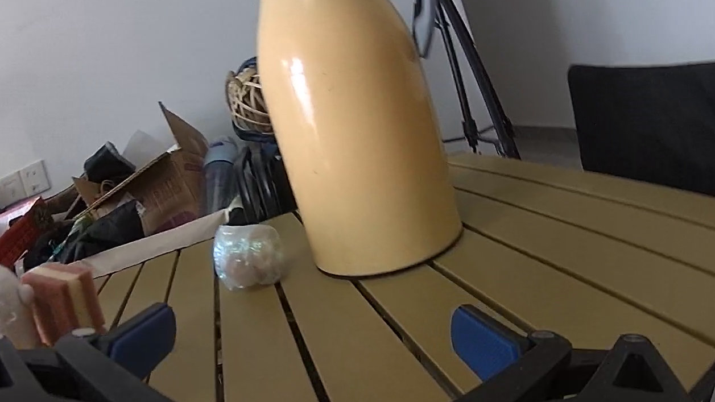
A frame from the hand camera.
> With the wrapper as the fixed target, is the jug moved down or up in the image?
down
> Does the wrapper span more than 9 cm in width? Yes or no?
No.
